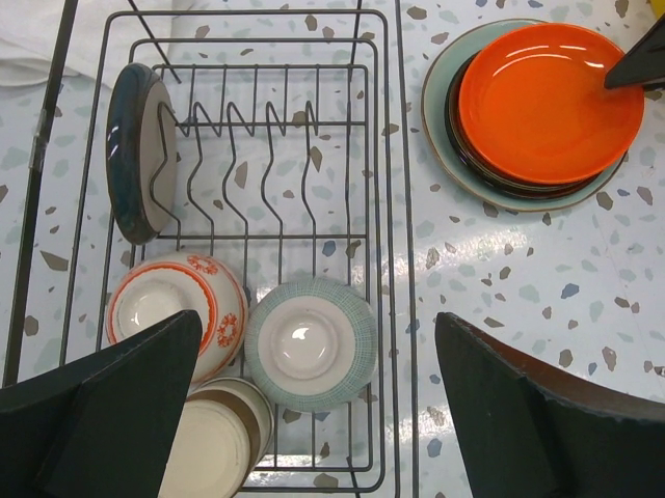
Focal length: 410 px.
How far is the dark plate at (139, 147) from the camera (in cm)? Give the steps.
True span ≈ 13.0 cm
Edges: (141, 64), (141, 244)
Span in the image = 244 - 64 = 180 px
Depth = focal length × true span / span in the image = 410 × 13.0 / 180 = 29.6 cm
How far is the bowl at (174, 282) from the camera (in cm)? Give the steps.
True span ≈ 10.0 cm
Edges: (122, 281), (241, 338)
Span in the image = √((241 - 122)² + (338 - 281)²) = 132 px
Depth = focal length × true span / span in the image = 410 × 10.0 / 132 = 31.1 cm
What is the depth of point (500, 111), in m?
0.364
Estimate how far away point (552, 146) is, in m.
0.350
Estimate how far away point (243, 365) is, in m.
0.346
